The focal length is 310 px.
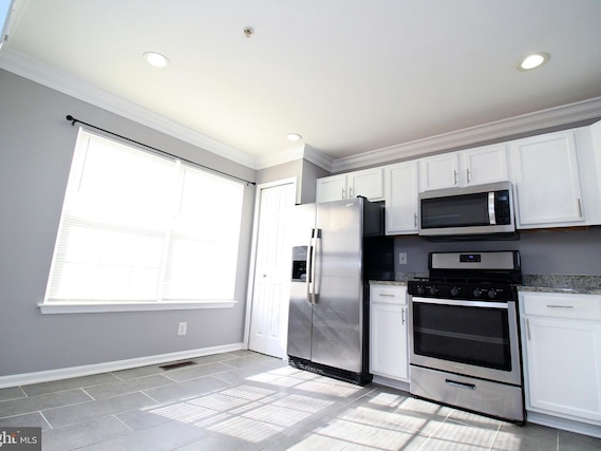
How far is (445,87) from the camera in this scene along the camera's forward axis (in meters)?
2.51

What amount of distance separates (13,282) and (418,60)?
3.45 metres

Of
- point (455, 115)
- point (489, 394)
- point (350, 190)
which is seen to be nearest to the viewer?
point (489, 394)

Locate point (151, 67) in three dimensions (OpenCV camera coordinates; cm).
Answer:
(-119, -127, 249)

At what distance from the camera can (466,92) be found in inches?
101

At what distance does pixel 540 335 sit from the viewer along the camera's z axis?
6.93 feet

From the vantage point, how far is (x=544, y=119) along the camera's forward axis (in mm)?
2790

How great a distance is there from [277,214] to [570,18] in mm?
3076

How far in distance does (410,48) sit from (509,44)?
2.12 ft

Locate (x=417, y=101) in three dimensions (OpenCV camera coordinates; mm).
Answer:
(1047, -1102, 2728)

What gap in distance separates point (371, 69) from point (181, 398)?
9.35ft

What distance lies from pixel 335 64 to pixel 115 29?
155cm

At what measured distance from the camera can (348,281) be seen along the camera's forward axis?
2.98m

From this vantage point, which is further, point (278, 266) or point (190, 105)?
point (278, 266)

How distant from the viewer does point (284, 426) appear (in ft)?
6.37

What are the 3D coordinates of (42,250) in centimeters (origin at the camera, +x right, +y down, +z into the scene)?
(-207, 20, 252)

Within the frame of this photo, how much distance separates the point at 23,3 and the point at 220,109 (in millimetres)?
1453

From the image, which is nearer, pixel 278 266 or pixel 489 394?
pixel 489 394

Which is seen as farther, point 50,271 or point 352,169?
point 352,169

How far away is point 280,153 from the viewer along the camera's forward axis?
3972mm

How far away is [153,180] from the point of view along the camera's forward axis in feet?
10.7

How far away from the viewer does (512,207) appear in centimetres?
248

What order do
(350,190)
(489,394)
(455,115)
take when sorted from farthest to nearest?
1. (350,190)
2. (455,115)
3. (489,394)
